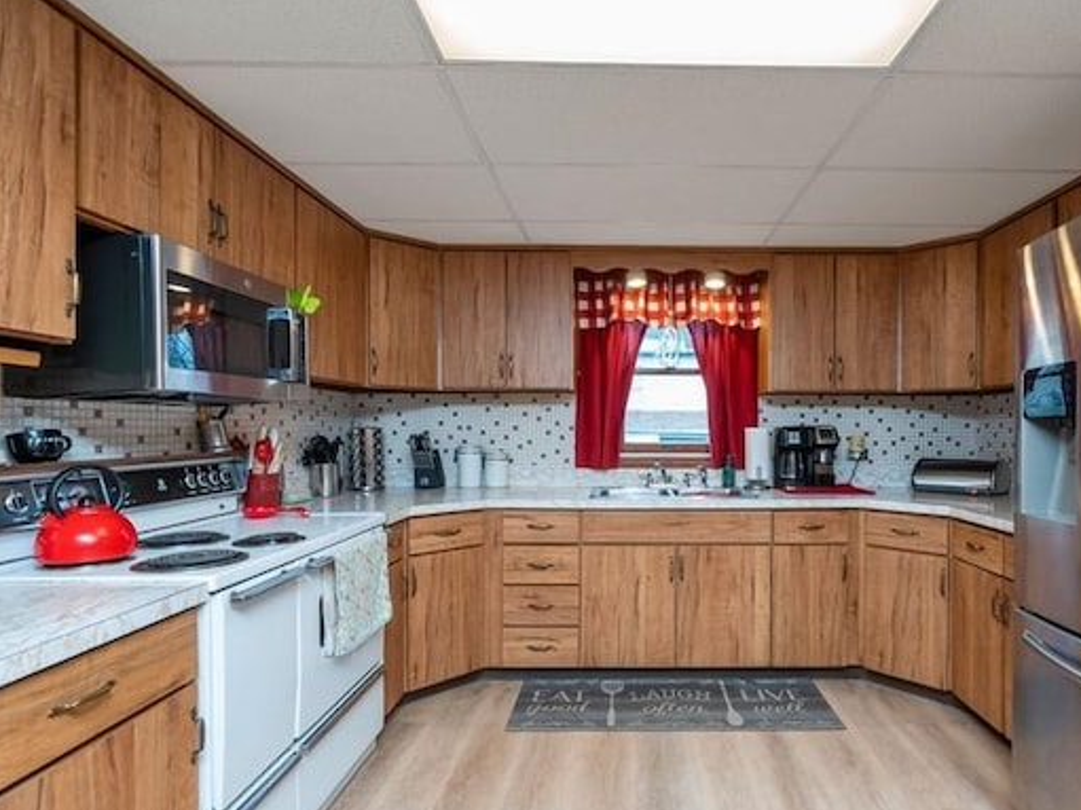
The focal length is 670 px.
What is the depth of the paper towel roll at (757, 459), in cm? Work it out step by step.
Edge pixels: (759, 426), (759, 485)
True size: about 30.9 cm
Size in the image = 485 - 426 = 59 px
Distance = focal length * true size / size in the image = 670 * 30.9 / 59 = 350.9 cm
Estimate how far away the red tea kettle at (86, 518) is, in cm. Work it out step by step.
Edge pixels: (33, 539), (138, 538)
True size: about 23.3 cm
Size in the image = sqrt((138 - 33)^2 + (539 - 538)^2) = 105 px
Distance = focal length * true size / size in the image = 670 * 23.3 / 105 = 148.7 cm
